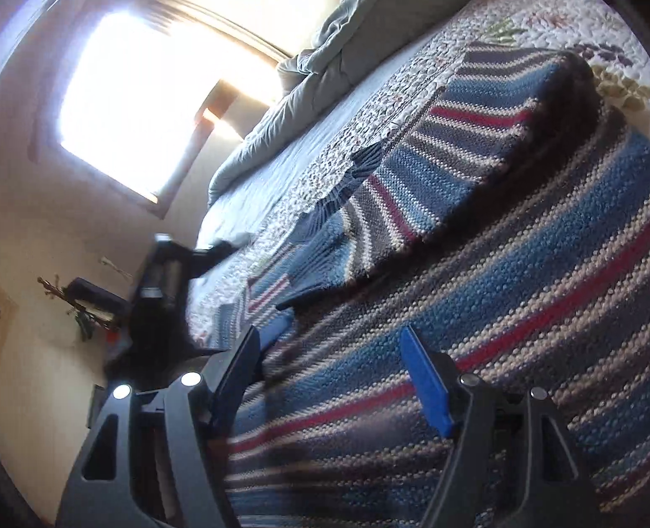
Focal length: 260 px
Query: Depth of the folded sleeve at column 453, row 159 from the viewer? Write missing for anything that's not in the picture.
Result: ~17.8 cm
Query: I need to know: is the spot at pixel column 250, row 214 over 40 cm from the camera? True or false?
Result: true
